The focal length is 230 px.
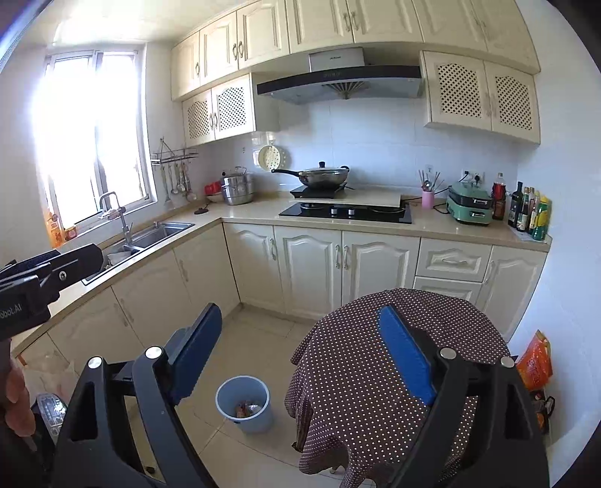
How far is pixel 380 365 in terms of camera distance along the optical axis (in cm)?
47.4

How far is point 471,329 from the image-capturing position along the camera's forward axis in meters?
0.502

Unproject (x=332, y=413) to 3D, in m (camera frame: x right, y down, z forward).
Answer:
(0.065, 0.346, 0.374)

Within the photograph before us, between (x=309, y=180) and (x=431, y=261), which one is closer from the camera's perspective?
(x=431, y=261)

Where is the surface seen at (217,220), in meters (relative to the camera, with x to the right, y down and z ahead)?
(-0.555, -0.152, 1.470)

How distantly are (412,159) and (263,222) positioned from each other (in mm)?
1086

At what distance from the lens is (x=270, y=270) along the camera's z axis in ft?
4.960

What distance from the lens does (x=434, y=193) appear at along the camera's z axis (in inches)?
50.58

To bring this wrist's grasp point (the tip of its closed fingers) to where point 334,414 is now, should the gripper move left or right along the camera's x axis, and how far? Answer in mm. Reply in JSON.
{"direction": "right", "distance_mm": 68}

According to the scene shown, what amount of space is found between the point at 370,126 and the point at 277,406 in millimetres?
1822

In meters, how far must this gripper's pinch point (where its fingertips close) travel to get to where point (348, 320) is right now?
0.561

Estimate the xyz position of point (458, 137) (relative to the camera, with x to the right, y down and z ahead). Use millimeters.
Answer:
(1051, -706, 1160)

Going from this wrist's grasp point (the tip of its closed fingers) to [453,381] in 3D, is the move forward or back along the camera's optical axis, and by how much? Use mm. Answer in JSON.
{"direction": "back", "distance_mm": 70}

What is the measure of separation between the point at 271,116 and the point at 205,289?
1336 mm

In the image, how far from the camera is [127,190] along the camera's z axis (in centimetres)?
142.8

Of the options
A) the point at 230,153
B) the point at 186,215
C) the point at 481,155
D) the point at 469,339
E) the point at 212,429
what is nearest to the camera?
the point at 469,339

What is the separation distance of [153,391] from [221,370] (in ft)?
4.846

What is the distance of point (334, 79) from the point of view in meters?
0.939

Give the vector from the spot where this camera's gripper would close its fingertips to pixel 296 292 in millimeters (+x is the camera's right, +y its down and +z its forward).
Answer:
(-30, 282, 1368)

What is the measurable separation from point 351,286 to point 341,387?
0.896 m

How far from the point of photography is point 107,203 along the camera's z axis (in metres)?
1.172

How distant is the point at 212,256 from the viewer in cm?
145.2

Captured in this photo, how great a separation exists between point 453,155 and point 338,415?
1.584 meters

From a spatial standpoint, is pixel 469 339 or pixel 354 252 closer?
pixel 469 339

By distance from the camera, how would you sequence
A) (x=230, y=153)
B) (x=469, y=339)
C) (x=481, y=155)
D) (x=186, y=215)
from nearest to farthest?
(x=469, y=339) → (x=481, y=155) → (x=186, y=215) → (x=230, y=153)

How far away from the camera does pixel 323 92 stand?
3.981ft

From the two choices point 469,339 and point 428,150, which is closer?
point 469,339
